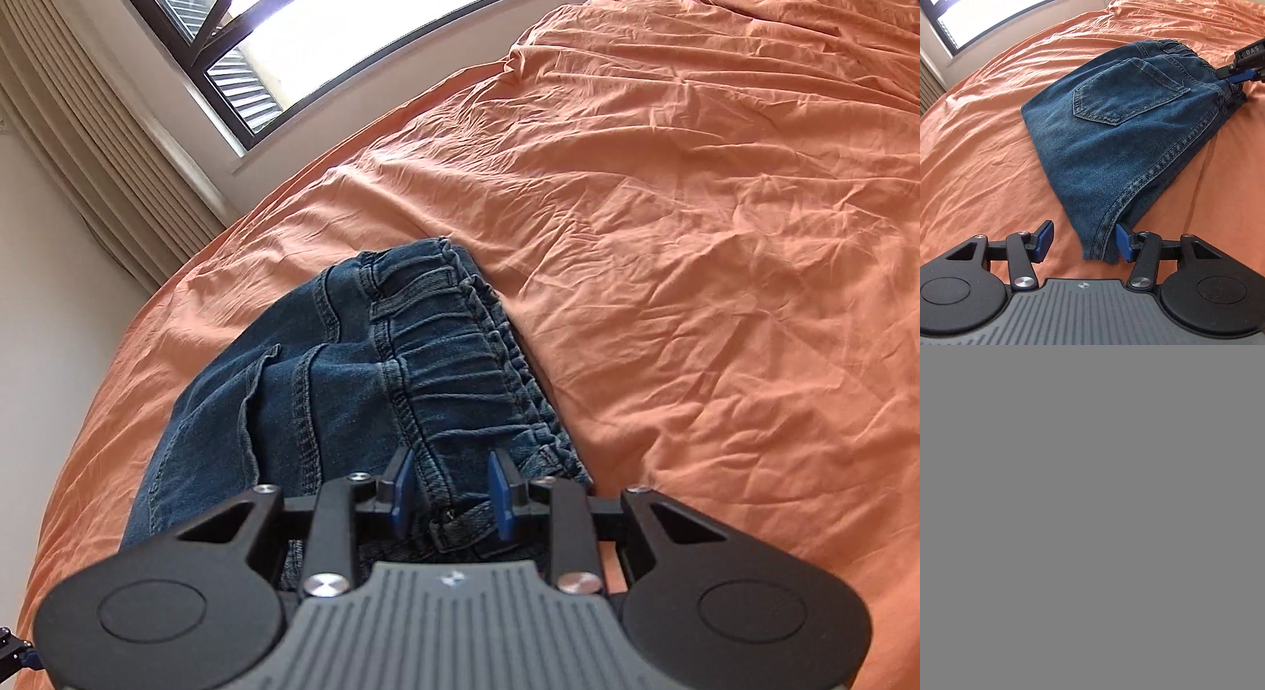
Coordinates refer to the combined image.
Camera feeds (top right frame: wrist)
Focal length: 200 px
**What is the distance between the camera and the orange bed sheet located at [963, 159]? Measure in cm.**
I'd estimate 32.4 cm.

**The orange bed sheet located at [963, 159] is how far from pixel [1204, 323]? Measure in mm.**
Looks like 408 mm.

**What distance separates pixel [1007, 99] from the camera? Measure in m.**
0.393 m, roughly.

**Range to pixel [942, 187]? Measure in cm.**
That's 29.6 cm.

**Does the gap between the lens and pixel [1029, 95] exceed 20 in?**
no

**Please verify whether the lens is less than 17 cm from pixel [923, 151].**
no

